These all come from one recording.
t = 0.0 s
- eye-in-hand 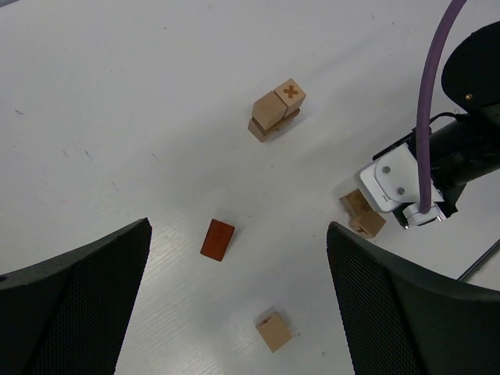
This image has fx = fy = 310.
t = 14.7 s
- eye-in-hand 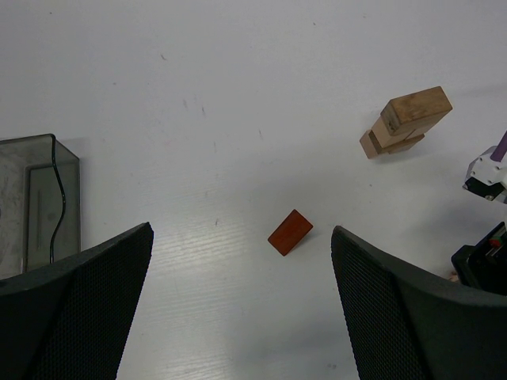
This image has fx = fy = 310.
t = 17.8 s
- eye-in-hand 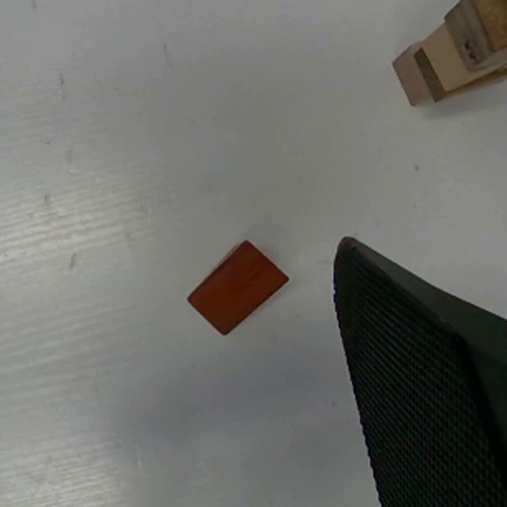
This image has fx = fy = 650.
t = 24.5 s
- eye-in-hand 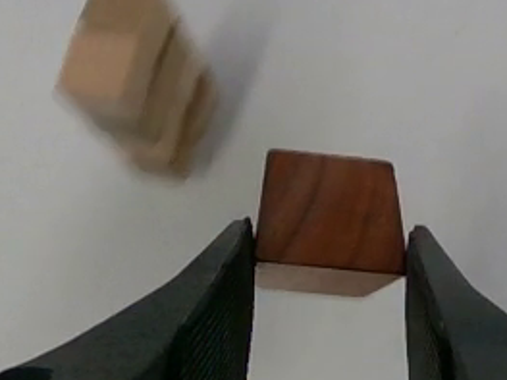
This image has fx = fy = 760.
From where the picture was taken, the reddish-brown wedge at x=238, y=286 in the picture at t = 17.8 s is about 0.340 meters away.
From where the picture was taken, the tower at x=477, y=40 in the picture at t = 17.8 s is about 0.291 meters away.
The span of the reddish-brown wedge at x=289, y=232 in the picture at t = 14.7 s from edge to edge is 0.031 meters.
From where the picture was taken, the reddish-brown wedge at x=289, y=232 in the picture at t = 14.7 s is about 0.367 meters away.
